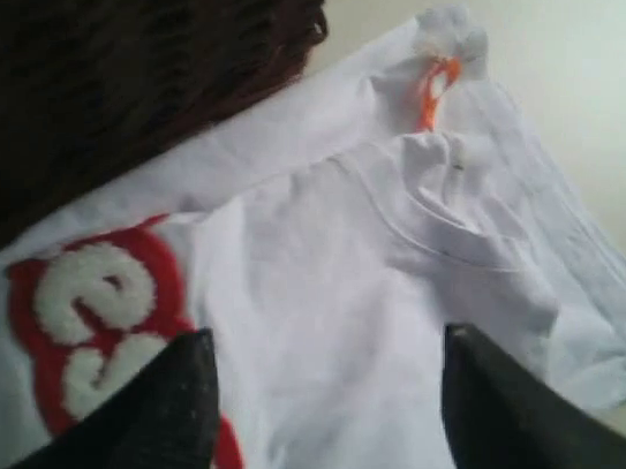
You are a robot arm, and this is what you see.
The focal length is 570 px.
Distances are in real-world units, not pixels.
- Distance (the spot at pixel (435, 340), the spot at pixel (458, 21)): 0.18 m
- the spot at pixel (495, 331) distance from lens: 0.30 m
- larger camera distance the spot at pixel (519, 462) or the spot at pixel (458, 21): the spot at pixel (458, 21)
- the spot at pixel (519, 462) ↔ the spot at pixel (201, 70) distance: 0.20 m
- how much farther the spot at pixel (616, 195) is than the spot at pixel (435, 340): 0.06 m
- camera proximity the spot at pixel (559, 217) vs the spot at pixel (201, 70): the spot at pixel (201, 70)
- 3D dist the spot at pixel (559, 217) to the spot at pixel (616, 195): 0.04 m
